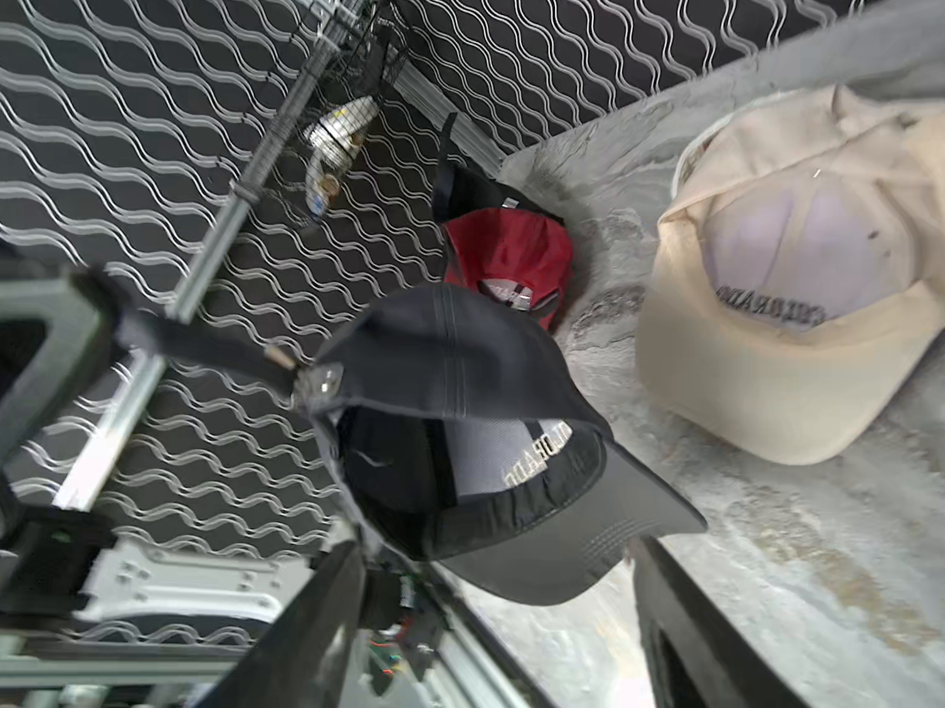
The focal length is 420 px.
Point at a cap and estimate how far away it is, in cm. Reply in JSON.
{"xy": [843, 224], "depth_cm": 33.1}
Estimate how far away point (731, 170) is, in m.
0.327
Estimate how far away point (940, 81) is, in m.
0.358
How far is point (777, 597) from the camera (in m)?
0.300
